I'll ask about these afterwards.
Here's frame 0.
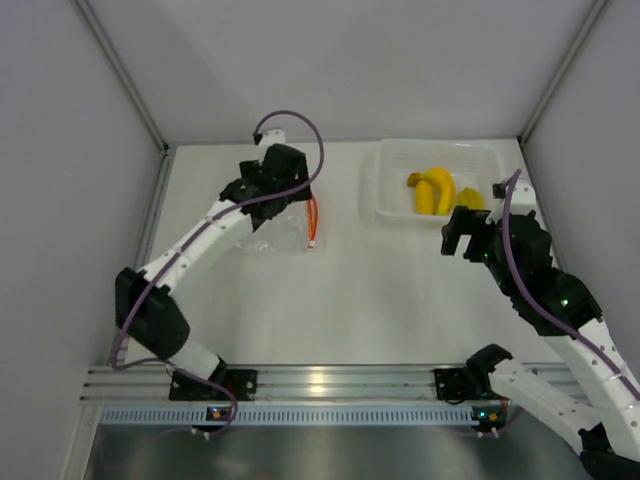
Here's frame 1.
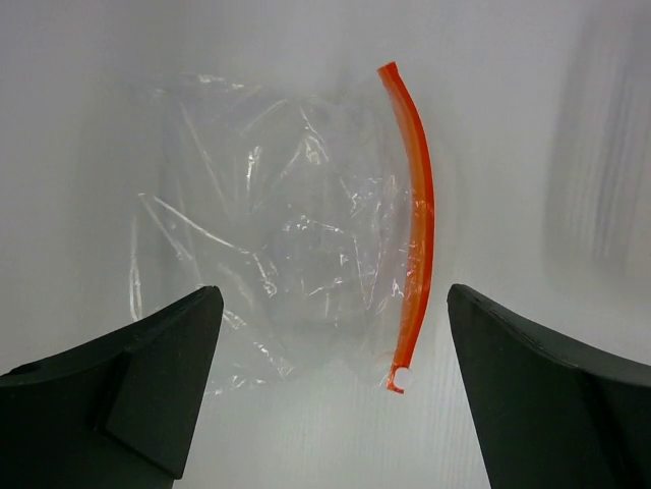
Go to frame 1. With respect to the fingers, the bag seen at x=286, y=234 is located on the left.
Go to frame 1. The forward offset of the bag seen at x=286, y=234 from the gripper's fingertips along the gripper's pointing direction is 15 cm.
